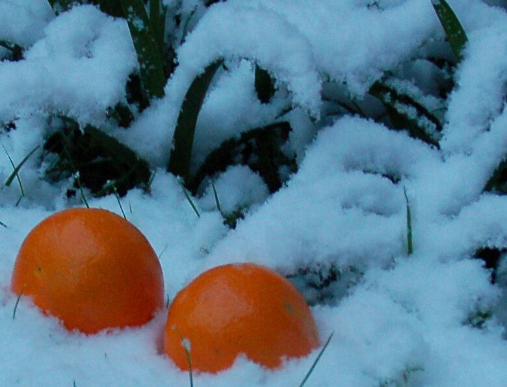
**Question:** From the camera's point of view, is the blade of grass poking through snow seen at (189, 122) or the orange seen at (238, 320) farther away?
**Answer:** blade of grass poking through snow

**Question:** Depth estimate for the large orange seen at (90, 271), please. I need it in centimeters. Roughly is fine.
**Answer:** 48

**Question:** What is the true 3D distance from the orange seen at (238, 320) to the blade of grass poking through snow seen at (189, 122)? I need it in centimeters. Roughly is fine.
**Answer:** 21

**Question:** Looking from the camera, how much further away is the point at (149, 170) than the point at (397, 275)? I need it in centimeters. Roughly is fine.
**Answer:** 13

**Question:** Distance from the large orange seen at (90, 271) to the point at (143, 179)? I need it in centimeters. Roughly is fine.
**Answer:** 18

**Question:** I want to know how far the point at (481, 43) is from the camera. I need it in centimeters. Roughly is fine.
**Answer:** 60

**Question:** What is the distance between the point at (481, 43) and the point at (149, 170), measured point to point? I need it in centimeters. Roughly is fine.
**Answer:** 23

